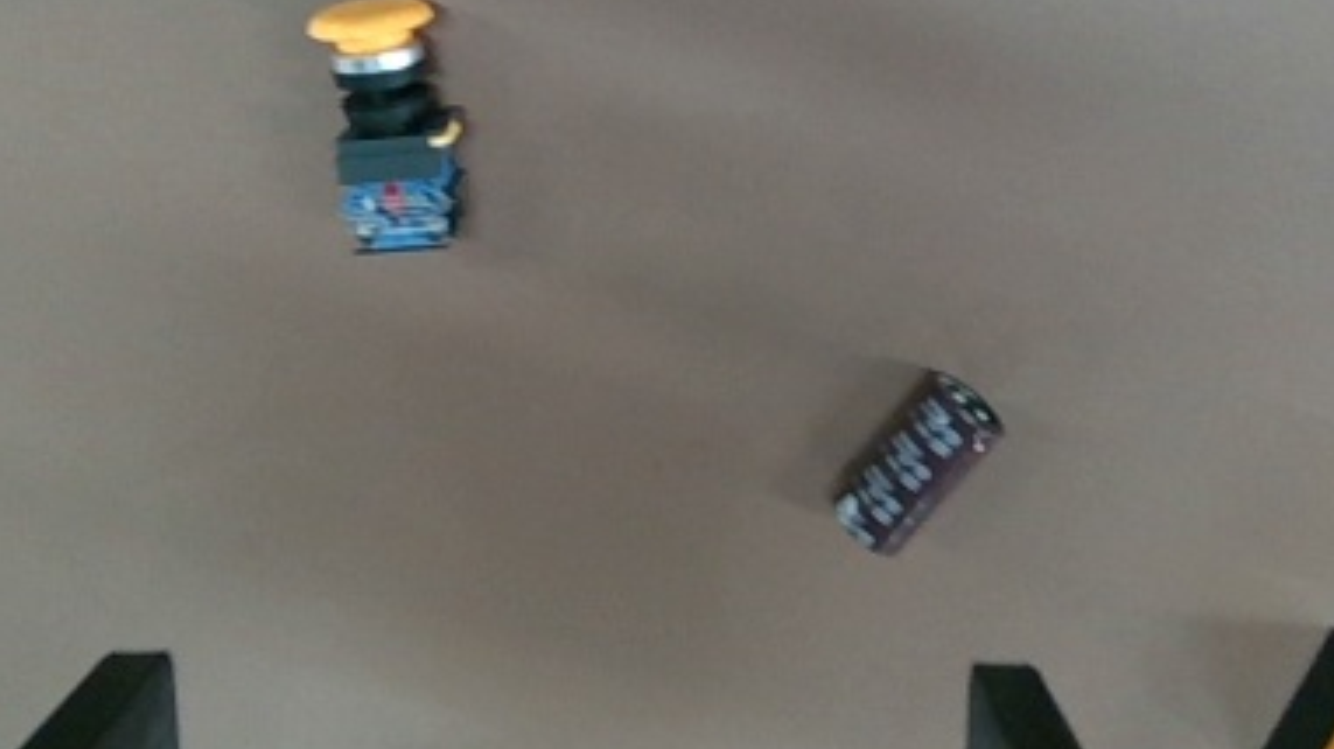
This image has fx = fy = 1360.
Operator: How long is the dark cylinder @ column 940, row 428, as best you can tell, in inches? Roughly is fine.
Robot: 3 inches
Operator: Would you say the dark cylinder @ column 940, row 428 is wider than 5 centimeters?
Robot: No
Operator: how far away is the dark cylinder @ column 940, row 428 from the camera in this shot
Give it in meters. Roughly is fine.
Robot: 0.46 meters
